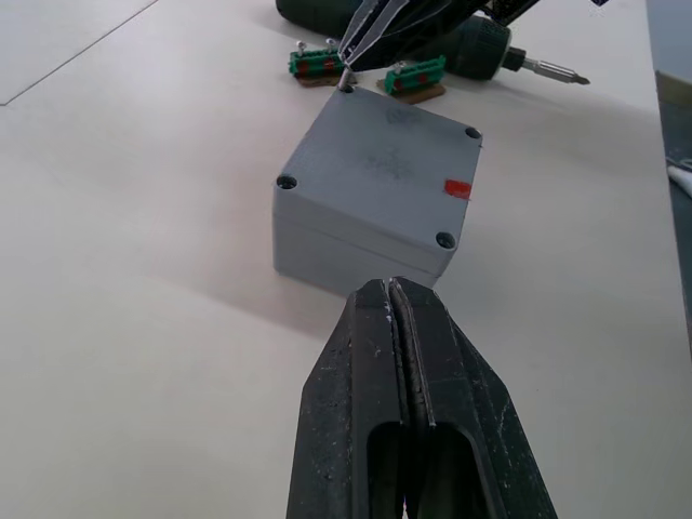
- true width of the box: 7 centimeters
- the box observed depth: 17 centimeters
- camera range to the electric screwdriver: 30 centimeters
